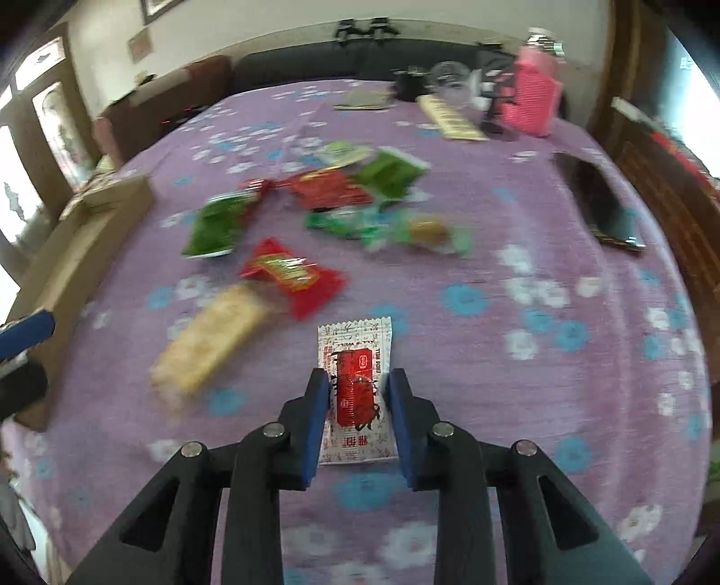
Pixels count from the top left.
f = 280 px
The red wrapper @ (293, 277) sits 16 cm from the camera.
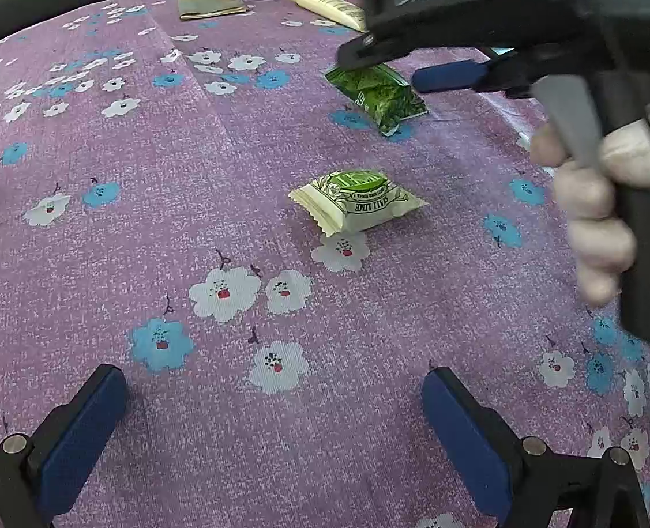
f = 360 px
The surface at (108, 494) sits 8 cm from the camera.
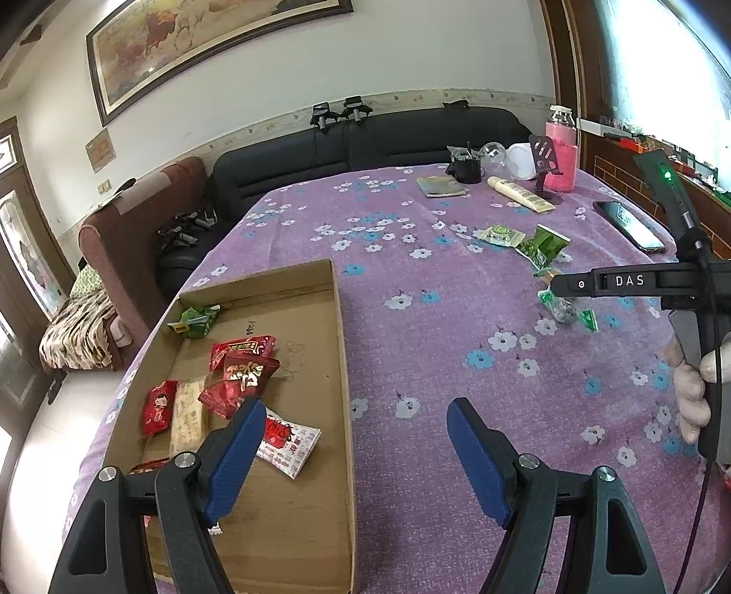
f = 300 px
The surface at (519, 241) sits 34 cm from the camera.
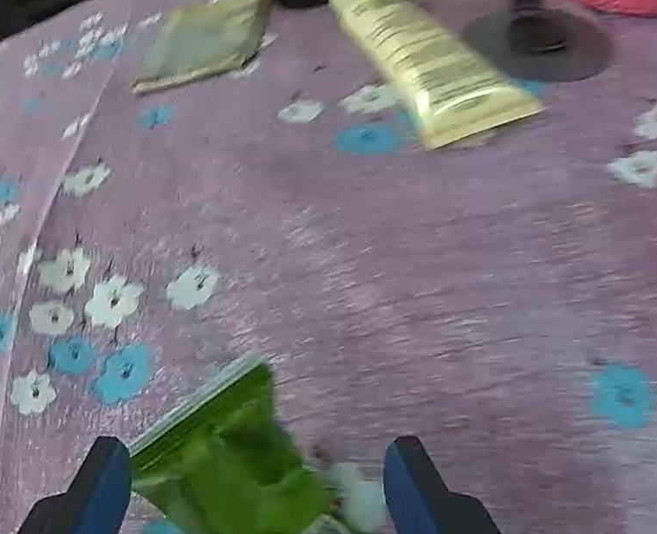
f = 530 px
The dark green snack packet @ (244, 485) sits 11 cm from the camera.
